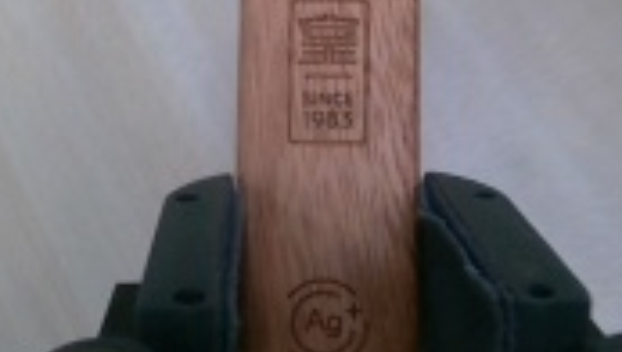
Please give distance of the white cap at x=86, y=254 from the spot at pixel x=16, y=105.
White cap not visible
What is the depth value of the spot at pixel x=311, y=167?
Approximately 8.8 cm
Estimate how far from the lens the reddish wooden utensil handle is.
Approximately 9.0 cm
